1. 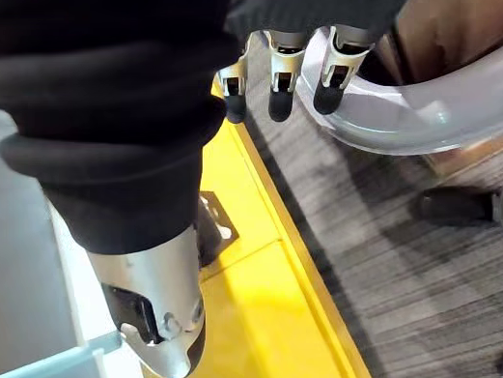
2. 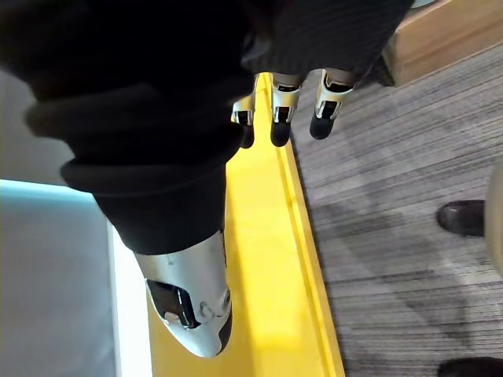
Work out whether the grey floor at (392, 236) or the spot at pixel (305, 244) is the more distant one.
Between the spot at pixel (305, 244) and the grey floor at (392, 236), the one that lies farther from the camera is the grey floor at (392, 236).

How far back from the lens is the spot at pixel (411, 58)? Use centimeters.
By my estimate, the spot at pixel (411, 58) is 45.1 cm from the camera.

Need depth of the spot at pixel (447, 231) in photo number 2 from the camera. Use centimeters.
Along the camera's viewing axis, the spot at pixel (447, 231) in photo number 2 is 48.6 cm out.

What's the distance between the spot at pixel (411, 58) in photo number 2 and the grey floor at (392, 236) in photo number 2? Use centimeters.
The 3D distance between the spot at pixel (411, 58) in photo number 2 and the grey floor at (392, 236) in photo number 2 comes to 36.5 cm.

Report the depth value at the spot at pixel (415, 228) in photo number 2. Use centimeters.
The camera depth at the spot at pixel (415, 228) in photo number 2 is 51.8 cm.

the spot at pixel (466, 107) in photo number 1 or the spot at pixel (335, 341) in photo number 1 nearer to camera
The nearer to the camera, of the spot at pixel (466, 107) in photo number 1 and the spot at pixel (335, 341) in photo number 1, is the spot at pixel (466, 107) in photo number 1.

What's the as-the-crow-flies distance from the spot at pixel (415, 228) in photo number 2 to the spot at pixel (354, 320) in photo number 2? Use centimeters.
Taking depth into account, the spot at pixel (415, 228) in photo number 2 and the spot at pixel (354, 320) in photo number 2 are 25.4 cm apart.

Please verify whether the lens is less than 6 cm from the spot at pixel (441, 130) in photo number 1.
No

